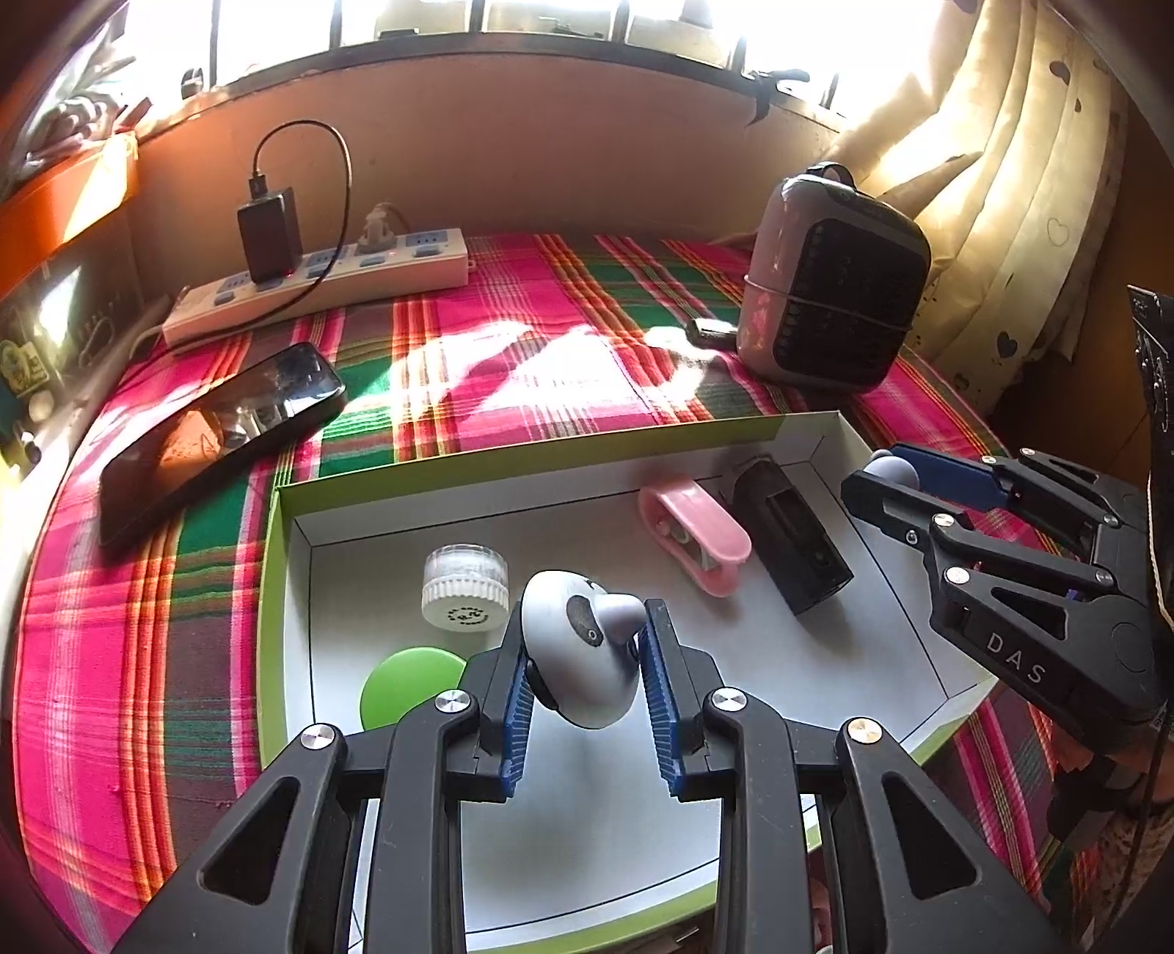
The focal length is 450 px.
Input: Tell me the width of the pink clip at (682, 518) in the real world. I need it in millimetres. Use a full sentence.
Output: In reality, the pink clip at (682, 518) is 26 mm wide.
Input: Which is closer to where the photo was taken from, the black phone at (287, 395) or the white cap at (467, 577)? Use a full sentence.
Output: Of the black phone at (287, 395) and the white cap at (467, 577), the shallower in depth is the white cap.
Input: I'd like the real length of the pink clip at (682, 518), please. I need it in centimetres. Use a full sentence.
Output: Judging from the image, the pink clip at (682, 518) is about 4.6 cm long.
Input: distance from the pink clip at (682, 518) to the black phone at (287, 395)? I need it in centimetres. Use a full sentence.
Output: The direct distance between the pink clip at (682, 518) and the black phone at (287, 395) works out to 19.9 cm.
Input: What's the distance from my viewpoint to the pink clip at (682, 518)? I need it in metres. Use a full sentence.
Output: The depth of the pink clip at (682, 518) is 0.155 m.
